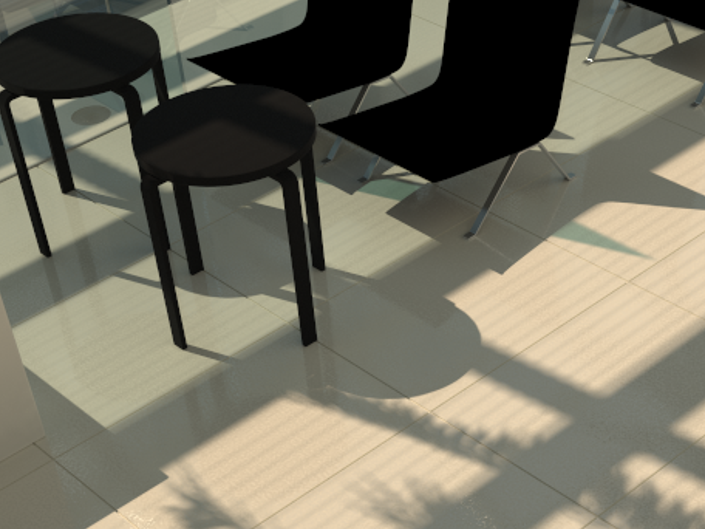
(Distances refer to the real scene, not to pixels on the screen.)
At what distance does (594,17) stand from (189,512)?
409 cm

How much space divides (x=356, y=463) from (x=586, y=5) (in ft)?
12.5

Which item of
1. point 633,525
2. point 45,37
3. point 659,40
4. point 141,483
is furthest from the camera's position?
point 659,40

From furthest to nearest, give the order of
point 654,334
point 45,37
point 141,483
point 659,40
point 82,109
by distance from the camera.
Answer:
point 659,40
point 82,109
point 45,37
point 654,334
point 141,483

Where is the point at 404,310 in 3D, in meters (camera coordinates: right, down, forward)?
(0.21, 0.18, 5.60)

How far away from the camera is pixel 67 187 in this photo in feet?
21.5

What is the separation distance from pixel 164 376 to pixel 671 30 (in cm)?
358

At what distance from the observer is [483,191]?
631 centimetres

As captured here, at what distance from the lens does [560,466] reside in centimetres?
475

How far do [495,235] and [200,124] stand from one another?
1.41 metres

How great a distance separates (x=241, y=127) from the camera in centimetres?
529

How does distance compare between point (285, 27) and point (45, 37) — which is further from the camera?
point (285, 27)

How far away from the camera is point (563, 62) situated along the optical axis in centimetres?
602

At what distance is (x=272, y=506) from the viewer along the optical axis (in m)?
4.68

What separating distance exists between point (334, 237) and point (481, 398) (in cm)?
128

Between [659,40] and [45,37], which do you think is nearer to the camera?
[45,37]

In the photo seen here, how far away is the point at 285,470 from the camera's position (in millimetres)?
4835

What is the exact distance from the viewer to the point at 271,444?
16.3ft

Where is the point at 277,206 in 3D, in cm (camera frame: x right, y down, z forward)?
(-33, -24, 633)

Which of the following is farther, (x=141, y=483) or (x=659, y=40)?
(x=659, y=40)

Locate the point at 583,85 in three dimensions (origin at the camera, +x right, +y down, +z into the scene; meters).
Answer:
(1.14, -0.85, 7.07)

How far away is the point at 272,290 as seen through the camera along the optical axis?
5.79 meters

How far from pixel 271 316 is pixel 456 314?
75cm
